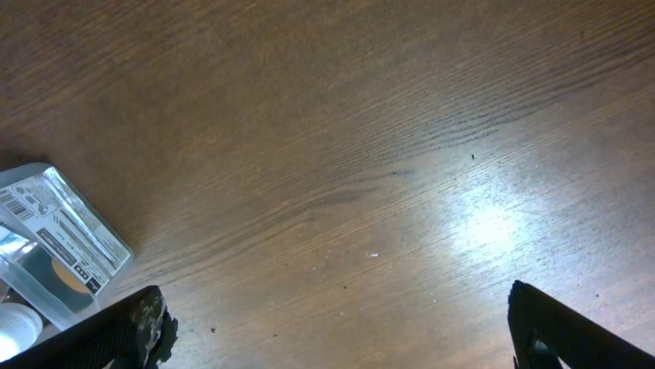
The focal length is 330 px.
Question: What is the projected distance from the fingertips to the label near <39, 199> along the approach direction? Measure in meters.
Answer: 0.129 meters ahead.

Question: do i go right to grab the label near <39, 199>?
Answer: no

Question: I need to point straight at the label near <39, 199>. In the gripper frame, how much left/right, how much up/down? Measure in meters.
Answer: Shift 0.199 meters to the left and 0.034 meters down.

